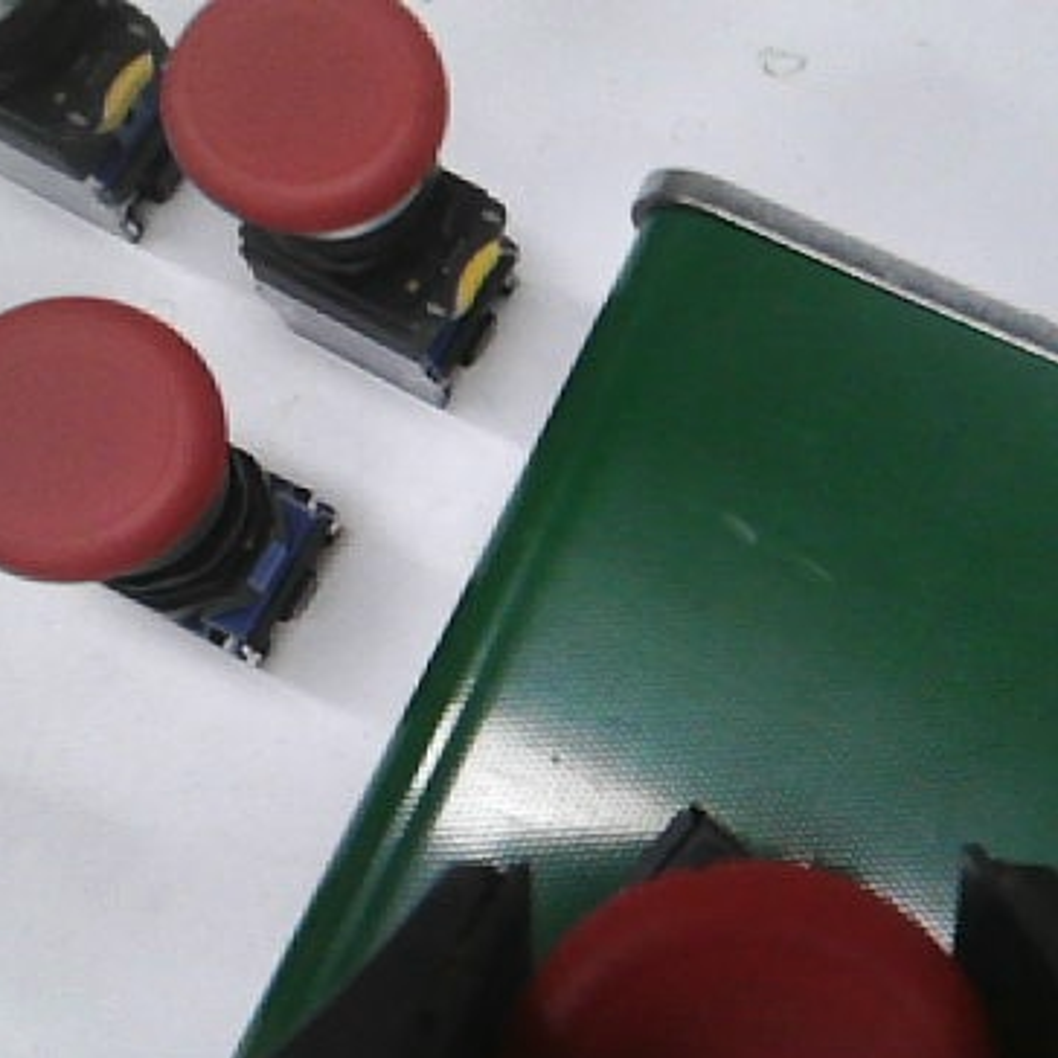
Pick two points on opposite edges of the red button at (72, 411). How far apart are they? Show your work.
Real span ≈ 3.6 cm
Edge pixels: (72, 300), (72, 579)
Span in the image = 579 - 300 = 279 px
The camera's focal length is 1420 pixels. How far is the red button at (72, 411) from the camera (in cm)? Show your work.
Distance = focal length * real span / span in the image = 1420 * 3.6 / 279 = 18.3 cm
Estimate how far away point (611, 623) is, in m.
0.188
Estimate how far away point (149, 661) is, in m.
0.254
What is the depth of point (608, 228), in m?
0.272
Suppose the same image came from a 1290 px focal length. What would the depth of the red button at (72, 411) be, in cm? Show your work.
Distance = focal length * real span / span in the image = 1290 * 3.6 / 279 = 16.6 cm
